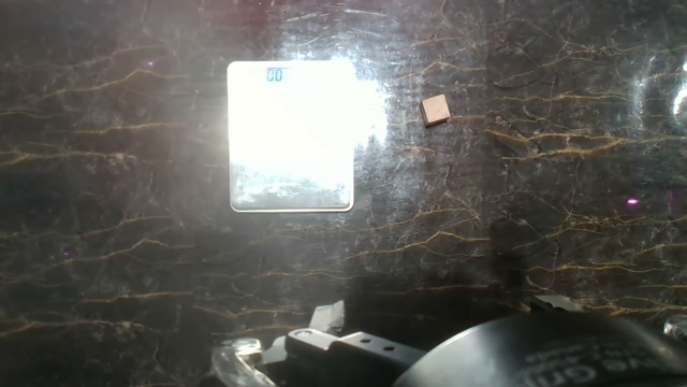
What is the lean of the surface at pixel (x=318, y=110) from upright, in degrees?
85
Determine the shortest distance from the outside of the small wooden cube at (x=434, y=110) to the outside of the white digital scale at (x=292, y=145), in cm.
4.5
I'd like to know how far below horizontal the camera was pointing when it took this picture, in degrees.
88
